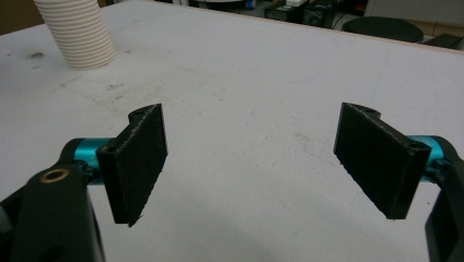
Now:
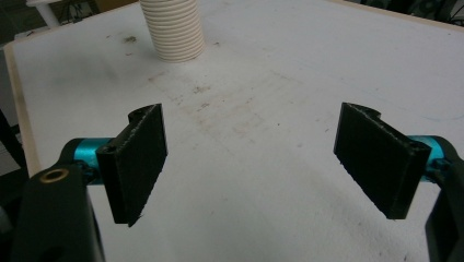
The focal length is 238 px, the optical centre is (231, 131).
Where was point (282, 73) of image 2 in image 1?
[186, 67]
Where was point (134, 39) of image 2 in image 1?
[40, 55]
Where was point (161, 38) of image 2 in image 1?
[69, 47]
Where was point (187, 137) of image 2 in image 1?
[103, 122]
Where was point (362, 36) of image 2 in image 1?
[248, 36]
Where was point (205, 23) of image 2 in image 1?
[115, 37]
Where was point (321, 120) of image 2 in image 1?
[216, 94]
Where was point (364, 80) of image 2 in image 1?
[249, 64]
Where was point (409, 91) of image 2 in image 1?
[280, 67]
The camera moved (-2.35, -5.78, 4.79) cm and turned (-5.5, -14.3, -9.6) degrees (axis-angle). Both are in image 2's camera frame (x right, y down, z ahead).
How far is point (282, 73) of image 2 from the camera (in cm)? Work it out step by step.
Same point in image 1: (186, 67)
Lens distortion: small
With the camera's turn undone = (186, 67) rotated by (5.5, 14.3, 9.6) degrees = (259, 41)
Parallax in y = 41 − 73 = -32 px
Pixels from centre = 41 − 131 = -90 px
Depth = (focal length × move down − pixels from centre × move ahead) ÷ parallax = (238 × (-5.78) − (-90) × 4.79) ÷ (-32) = (-1375.64 − (-431.1)) ÷ (-32) = -944.54 ÷ (-32) = 29.5 cm
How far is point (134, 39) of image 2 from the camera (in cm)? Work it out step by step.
Same point in image 1: (40, 55)
Lens distortion: small
With the camera's turn undone = (40, 55) rotated by (5.5, 14.3, 9.6) degrees = (132, 18)
Parallax in y = 18 − 39 = -21 px
Pixels from centre = 18 − 131 = -113 px
Depth = (focal length × move down − pixels from centre × move ahead) ÷ parallax = (238 × (-5.78) − (-113) × 4.79) ÷ (-21) = (-1375.64 − (-541.27)) ÷ (-21) = -834.37 ÷ (-21) = 39.7 cm
